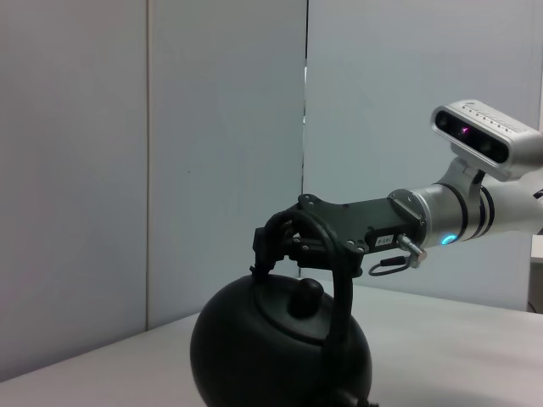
**Question:** Distance from camera to the teapot at pixel (271, 356): does it exceed 20 centimeters?
a. Yes
b. No
**Answer:** a

**Question:** Camera distance of the surface at (156, 41)?
a. 142.5 centimeters
b. 29.6 centimeters
c. 64.9 centimeters
**Answer:** c

**Question:** Roughly how far is the surface at (215, 41) from the teapot at pixel (271, 356) in the actual scene?
a. 34.4 centimeters
b. 54.6 centimeters
**Answer:** b

